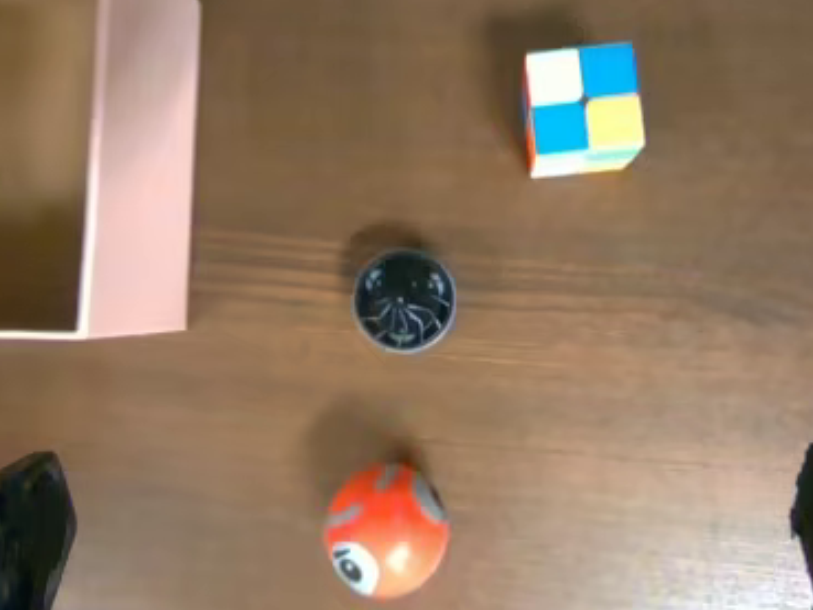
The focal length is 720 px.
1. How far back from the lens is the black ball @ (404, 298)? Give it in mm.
360
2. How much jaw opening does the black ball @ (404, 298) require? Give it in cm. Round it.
5
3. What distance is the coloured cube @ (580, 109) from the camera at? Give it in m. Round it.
0.33
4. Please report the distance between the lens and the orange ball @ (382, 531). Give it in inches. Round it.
12
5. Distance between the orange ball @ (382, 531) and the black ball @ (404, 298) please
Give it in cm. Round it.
11
